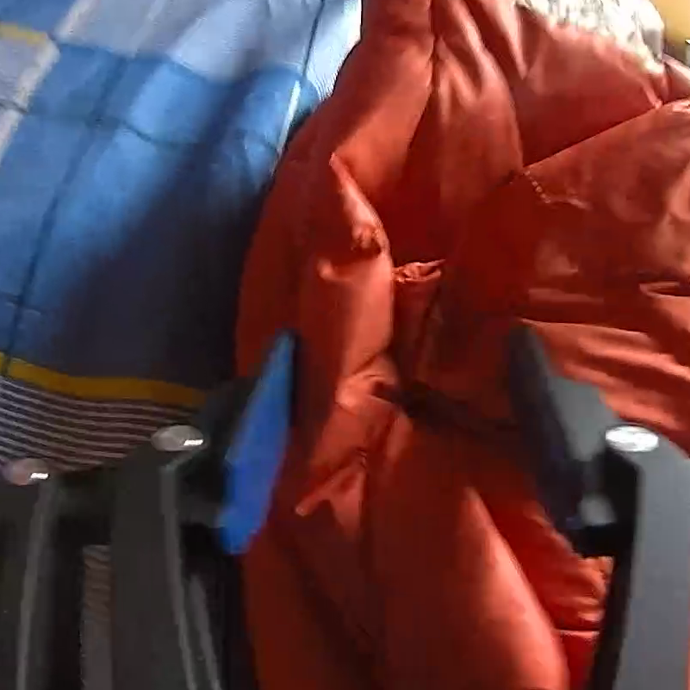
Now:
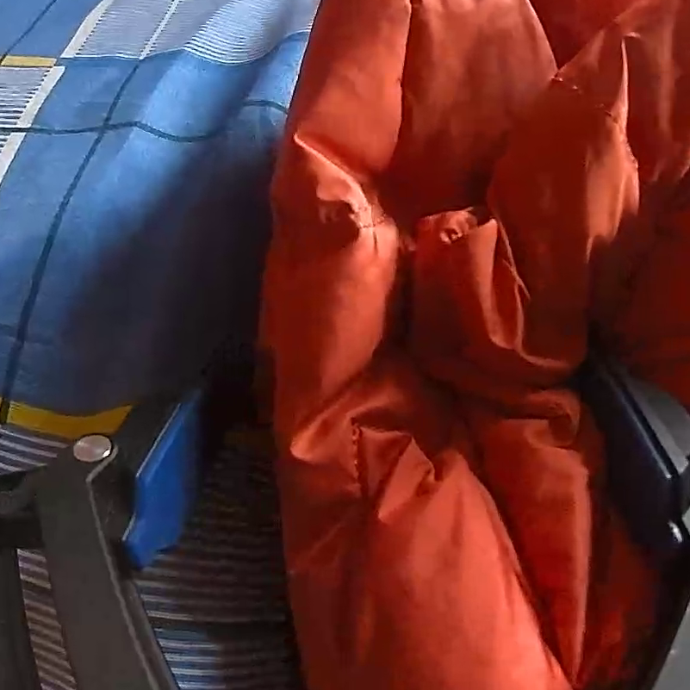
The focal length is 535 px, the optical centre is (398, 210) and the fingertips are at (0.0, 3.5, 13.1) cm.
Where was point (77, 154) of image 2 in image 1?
[70, 143]
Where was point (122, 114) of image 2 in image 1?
[111, 111]
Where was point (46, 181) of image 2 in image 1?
[43, 165]
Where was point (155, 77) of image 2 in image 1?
[142, 79]
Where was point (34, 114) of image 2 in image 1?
[29, 93]
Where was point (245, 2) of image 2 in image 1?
[227, 12]
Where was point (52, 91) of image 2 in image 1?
[45, 73]
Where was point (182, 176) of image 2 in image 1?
[166, 183]
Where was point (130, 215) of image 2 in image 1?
[120, 211]
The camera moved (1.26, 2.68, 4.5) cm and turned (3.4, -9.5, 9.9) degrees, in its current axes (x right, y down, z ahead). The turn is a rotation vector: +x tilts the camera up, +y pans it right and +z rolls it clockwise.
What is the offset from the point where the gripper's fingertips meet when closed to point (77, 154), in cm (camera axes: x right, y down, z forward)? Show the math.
Match in image 1: (70, 143)
Lens distortion: too large to triangulate
Estimated depth ≈ 17.6 cm
Right of the camera ≈ -12.2 cm
Down from the camera ≈ -2.1 cm
From the fingertips = (right, down, depth) − fingertips = (-12.2, -2.1, 17.6) − (0.0, 3.5, 13.1) = (-12.2, -5.6, 4.5) cm
Would closing now pinch that exact spot? no
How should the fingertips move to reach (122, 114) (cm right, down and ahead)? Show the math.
Match in image 1: (111, 111)
Lens distortion: too large to triangulate
Estimated depth ≈ 19.4 cm
Right of the camera ≈ -11.2 cm
Down from the camera ≈ -3.9 cm
From the fingertips = (right, down, depth) − fingertips = (-11.2, -3.9, 19.4) − (0.0, 3.5, 13.1) = (-11.2, -7.4, 6.3) cm
Would closing now pinch that exact spot? no
